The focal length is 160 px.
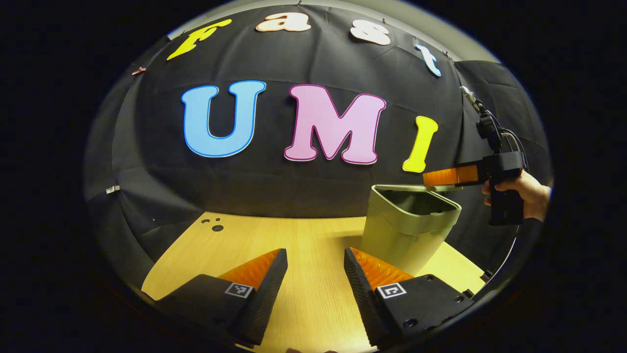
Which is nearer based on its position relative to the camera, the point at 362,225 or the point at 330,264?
the point at 330,264

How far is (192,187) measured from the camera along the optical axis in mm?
510

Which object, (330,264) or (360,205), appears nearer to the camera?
(330,264)

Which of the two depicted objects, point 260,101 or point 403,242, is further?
point 260,101

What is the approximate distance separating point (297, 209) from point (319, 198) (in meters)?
0.105

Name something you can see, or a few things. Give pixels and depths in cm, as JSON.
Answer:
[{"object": "wooden desk", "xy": [284, 240], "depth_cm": 51.7}, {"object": "green garbage bin", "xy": [406, 230], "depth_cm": 24.3}]

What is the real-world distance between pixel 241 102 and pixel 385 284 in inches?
22.48

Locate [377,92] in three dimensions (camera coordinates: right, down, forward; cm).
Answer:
(23.9, -38.0, 46.8)

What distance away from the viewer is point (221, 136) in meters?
0.443

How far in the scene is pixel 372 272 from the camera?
93 mm

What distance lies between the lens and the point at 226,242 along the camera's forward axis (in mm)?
451

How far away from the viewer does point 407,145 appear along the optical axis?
560 millimetres

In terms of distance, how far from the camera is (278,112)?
458 mm

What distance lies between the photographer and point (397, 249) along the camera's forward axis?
26.2 centimetres

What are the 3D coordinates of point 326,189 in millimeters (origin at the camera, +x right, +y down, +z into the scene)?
(51, 33, 605)

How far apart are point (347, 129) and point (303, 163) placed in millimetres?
205

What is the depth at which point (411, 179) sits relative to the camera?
62.6cm

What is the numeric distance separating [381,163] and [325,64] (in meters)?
0.481
